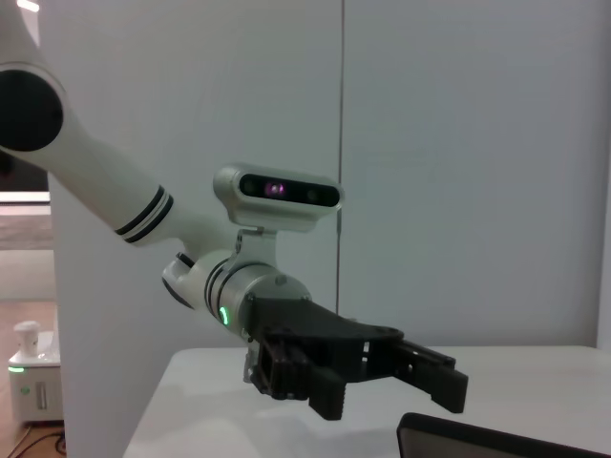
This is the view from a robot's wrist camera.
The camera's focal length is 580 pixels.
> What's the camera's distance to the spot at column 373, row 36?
Roughly 749mm
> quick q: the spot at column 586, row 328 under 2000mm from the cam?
Yes
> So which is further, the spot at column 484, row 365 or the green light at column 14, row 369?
The green light at column 14, row 369
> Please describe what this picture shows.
A white robotic arm with a black gripper and a mounted camera extends over a white surface, in front of plain, pale grey panels.
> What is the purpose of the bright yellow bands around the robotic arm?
The bands are black, not yellow.
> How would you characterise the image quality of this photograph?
The image is somewhat soft and grainy, although the main subject remains clearly discernible.
